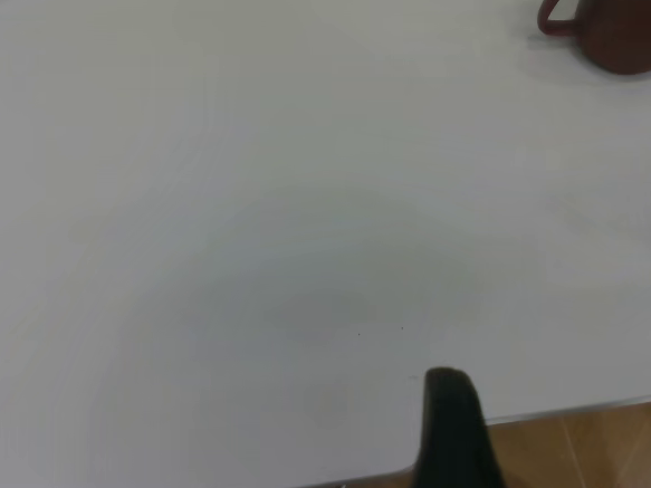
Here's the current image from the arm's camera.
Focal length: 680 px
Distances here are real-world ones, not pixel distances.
[request] If I drew a straight line from pixel (641, 309) to pixel (601, 321), how long would it be? No need to be exact. Tell me briefly.
[reply] The 3D distance between pixel (641, 309) and pixel (601, 321) comes to 31 mm.
[request] Pixel (290, 408): more than 940 mm from the lens or not? Answer yes or no.
[reply] No
[request] what is distance between pixel (543, 350) and pixel (536, 319)
No need to be exact. Tell me briefly.
[reply] The Euclidean distance from pixel (543, 350) to pixel (536, 319) measures 23 mm.
[request] So how far is pixel (615, 166) from pixel (360, 91)? No need to be exact. Tell me briefly.
[reply] Pixel (615, 166) and pixel (360, 91) sit about 216 mm from each other.
[request] Tell me the distance from the viewpoint to pixel (360, 91). No need to be exact. Tell me briefly.
[reply] The depth of pixel (360, 91) is 585 mm.
[request] What is the distance between the camera and pixel (536, 319)? No need to be exact. Tell me briefly.
[reply] Pixel (536, 319) appears at a camera distance of 492 mm.
